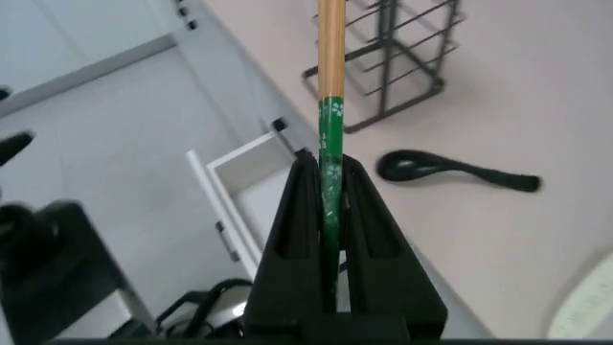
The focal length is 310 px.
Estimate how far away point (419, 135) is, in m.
0.36
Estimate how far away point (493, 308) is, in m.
0.26
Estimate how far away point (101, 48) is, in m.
1.53
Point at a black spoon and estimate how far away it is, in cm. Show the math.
Pixel: (405, 164)
Edge pixels: (376, 163), (538, 176)
Size in the image = sqrt((538 - 376)**2 + (176 - 163)**2) = 163 px
Physical size ~ 16.1 cm
Depth = focal length * physical size / size in the image = 310 * 16.1 / 163 = 30.6 cm
